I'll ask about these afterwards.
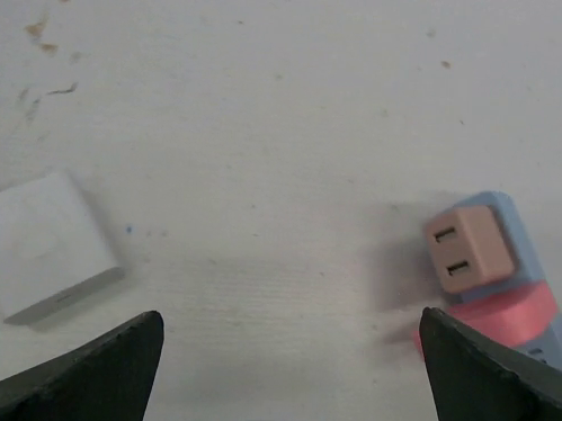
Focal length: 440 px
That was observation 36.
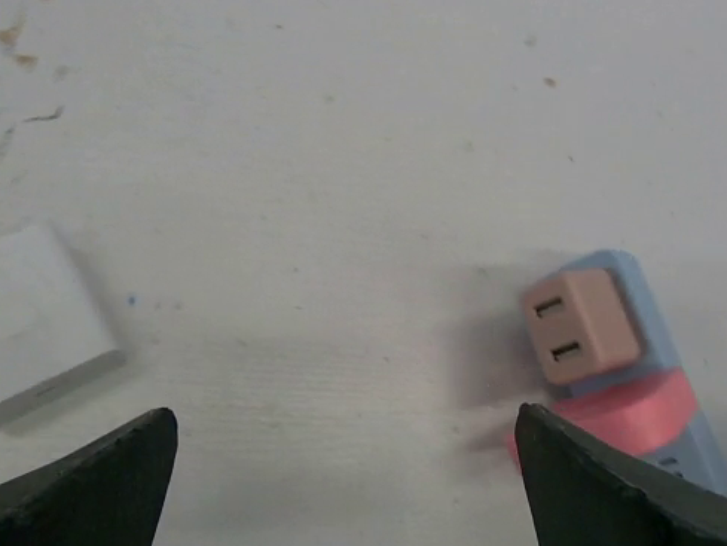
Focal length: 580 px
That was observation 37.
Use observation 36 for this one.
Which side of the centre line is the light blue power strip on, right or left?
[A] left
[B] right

[B]

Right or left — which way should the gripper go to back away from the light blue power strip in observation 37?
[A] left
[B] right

[A]

